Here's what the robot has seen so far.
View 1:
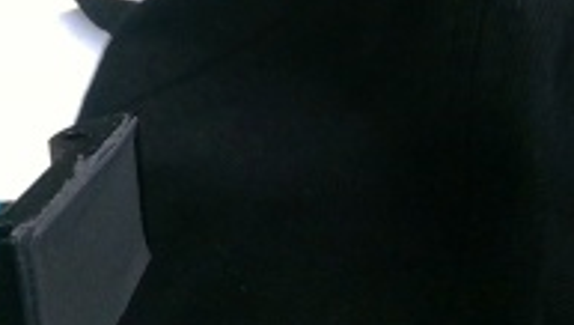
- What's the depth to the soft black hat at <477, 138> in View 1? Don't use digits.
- four inches
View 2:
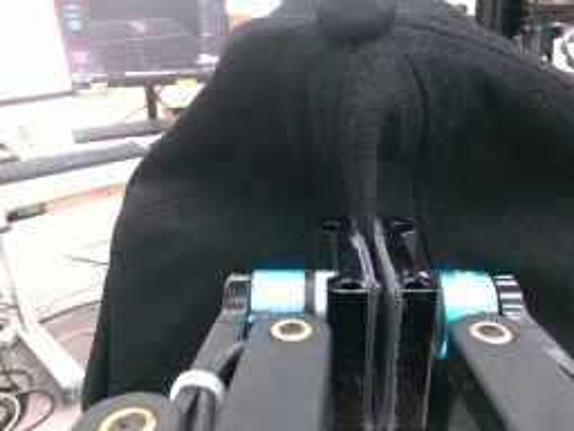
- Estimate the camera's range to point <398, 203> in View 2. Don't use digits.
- five inches
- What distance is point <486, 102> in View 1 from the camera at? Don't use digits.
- four inches
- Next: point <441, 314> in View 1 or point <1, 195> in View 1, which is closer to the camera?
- point <441, 314> in View 1
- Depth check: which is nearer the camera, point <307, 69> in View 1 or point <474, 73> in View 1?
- point <474, 73> in View 1
